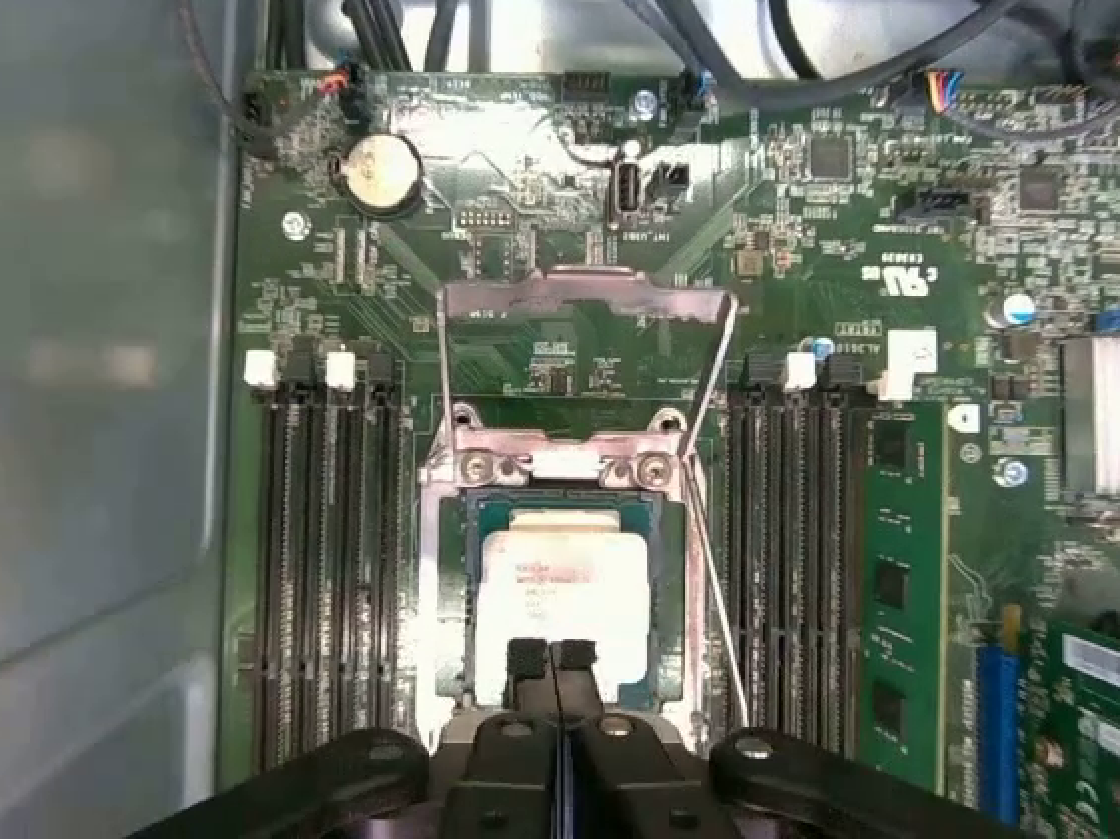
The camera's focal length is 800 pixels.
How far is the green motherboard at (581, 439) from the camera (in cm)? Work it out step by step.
Actual span: about 22.5 cm
Edge pixels: (232, 420), (1066, 466)
Span in the image = sqrt((1066 - 232)^2 + (466 - 420)^2) = 835 px
Depth = focal length * actual span / span in the image = 800 * 22.5 / 835 = 21.6 cm
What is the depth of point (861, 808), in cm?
9.2
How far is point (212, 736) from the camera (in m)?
0.21
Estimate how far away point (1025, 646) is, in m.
0.20
